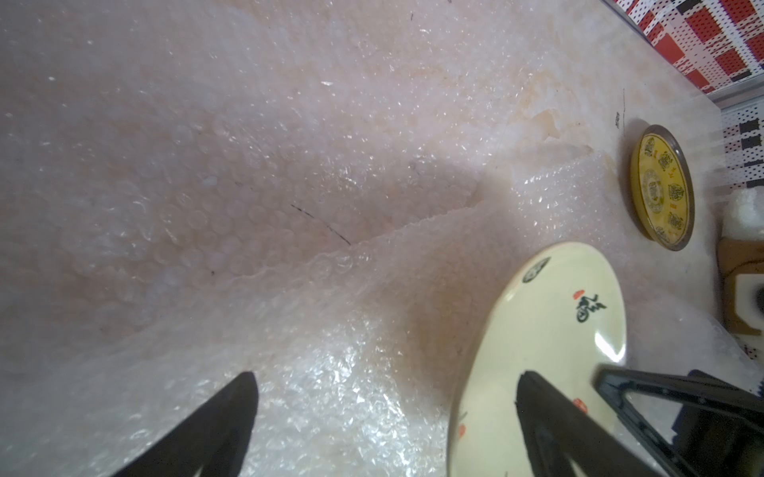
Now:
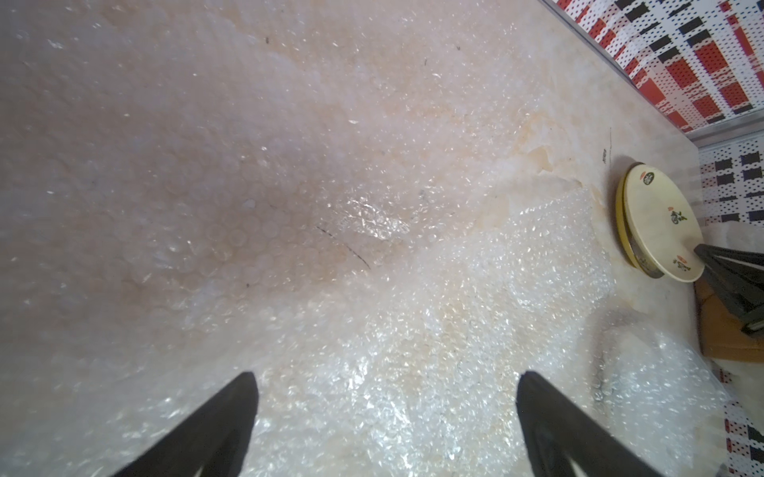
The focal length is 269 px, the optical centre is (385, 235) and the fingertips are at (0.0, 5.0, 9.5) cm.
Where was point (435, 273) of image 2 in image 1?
[428, 252]
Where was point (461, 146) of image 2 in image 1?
[455, 111]
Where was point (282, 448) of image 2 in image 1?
[259, 450]
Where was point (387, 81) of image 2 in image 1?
[367, 39]
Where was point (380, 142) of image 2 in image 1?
[359, 107]
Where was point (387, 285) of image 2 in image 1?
[374, 266]
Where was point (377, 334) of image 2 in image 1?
[364, 322]
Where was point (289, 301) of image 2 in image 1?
[262, 289]
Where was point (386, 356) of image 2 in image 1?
[376, 345]
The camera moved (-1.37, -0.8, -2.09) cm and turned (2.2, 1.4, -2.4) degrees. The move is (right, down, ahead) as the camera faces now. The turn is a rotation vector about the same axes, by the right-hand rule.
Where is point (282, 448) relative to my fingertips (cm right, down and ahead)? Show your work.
Same point in image 1: (259, 450)
Lens distortion: small
With the camera's turn undone = (259, 450) rotated by (-2.2, -1.4, 2.4) degrees = (237, 464)
Shift in x = 237 - 282 = -45 px
Pixels from centre = 237 - 385 = -148 px
Depth = (focal length * move right - pixels from centre * move ahead) / shift = (269 * (-1.37) - (-148) * (-2.09)) / (-45) = (-368.53 - 309.32) / (-45) = -677.85 / (-45) = 15.1 cm
Right of the camera: about -5.8 cm
Down from the camera: about 11.2 cm
From the fingertips = (right, down, depth) - fingertips = (-5.8, 11.2, 15.1) - (0.0, 5.0, 9.5) = (-5.8, 6.2, 5.6) cm
Would closing now pinch that exact spot? no
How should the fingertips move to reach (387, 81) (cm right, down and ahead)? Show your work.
Same point in image 1: (367, 39)
Lens distortion: small
With the camera's turn undone = (367, 39) rotated by (-2.2, -1.4, 2.4) degrees = (369, 53)
Shift in y = 53 - 81 = -28 px
Pixels from centre = 53 - 235 = -182 px
Depth = (focal length * move down - pixels from centre * move ahead) / shift = (269 * (-0.8) - (-182) * (-2.09)) / (-28) = (-215.2 - 380.38) / (-28) = -595.58 / (-28) = 21.3 cm
Right of the camera: about 0.2 cm
Down from the camera: about -11.5 cm
From the fingertips = (right, down, depth) - fingertips = (0.2, -11.5, 21.3) - (0.0, 5.0, 9.5) = (0.2, -16.5, 11.8) cm
Would closing now pinch that exact spot? no
